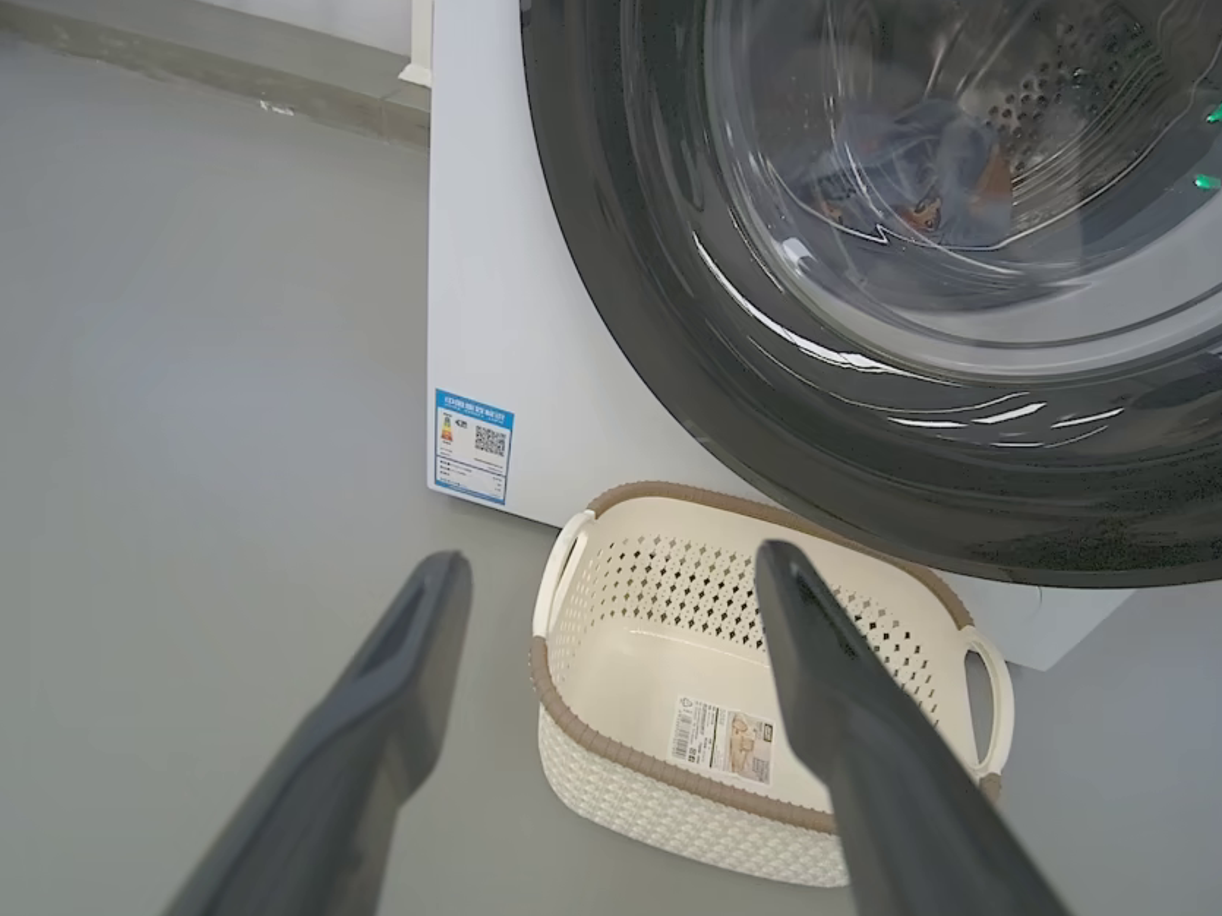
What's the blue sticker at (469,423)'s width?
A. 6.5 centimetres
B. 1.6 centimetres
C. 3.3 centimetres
A

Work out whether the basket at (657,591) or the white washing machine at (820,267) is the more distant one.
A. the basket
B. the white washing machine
A

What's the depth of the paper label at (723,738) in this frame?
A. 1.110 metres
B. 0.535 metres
B

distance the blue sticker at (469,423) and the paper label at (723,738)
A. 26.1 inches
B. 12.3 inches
B

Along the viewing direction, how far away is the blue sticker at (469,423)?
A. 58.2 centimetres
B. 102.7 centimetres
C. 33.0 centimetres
A

